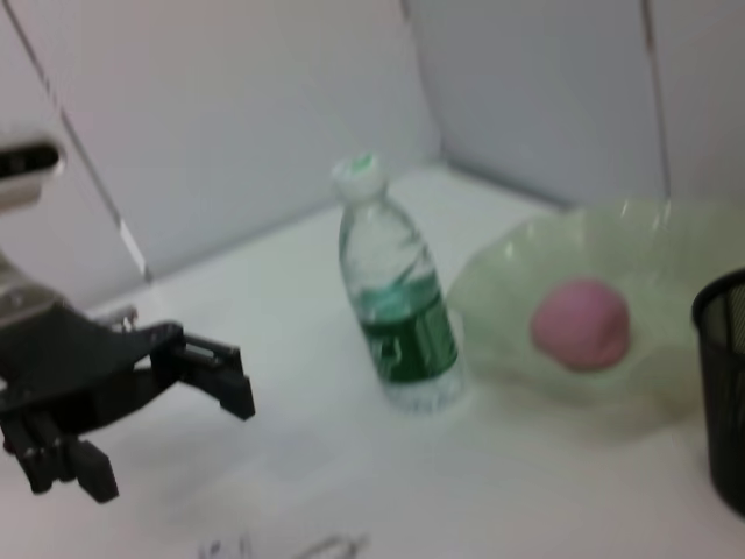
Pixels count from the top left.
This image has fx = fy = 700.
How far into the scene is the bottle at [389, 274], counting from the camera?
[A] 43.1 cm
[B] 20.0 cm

A

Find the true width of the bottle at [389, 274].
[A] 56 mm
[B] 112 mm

A

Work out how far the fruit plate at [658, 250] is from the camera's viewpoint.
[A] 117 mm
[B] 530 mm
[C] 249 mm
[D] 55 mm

B

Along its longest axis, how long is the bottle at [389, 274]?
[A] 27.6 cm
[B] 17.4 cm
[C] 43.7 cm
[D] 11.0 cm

B

